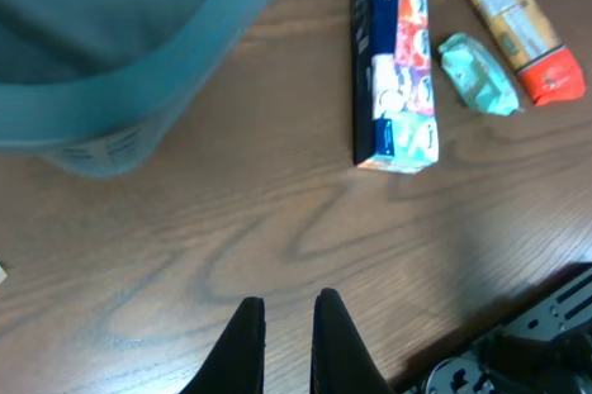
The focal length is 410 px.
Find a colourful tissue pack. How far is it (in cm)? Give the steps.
Location: (394, 108)
Opposite edges: (354, 59), (430, 58)
Apparent size = √((430 − 354)² + (59 − 58)²) = 76 px
True size ≈ 8.2 cm
Distance = focal length × true size ÷ apparent size = 410 × 8.2 ÷ 76 = 44.2 cm
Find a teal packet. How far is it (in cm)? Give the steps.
Location: (478, 77)
Opposite edges: (452, 35), (503, 116)
Apparent size = √((503 − 452)² + (116 − 35)²) = 96 px
True size ≈ 12.2 cm
Distance = focal length × true size ÷ apparent size = 410 × 12.2 ÷ 96 = 52.1 cm
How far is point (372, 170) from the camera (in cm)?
46.6
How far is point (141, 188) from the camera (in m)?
0.39
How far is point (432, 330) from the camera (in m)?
0.44
